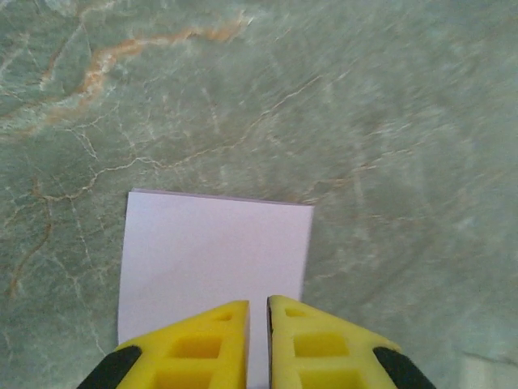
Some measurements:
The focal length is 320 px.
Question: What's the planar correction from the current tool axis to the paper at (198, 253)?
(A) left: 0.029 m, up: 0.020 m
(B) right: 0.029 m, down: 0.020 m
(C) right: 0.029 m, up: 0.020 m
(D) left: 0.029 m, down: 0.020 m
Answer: D

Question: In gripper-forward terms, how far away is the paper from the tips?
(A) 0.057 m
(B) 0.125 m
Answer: A

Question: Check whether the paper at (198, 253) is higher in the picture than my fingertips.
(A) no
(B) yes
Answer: B

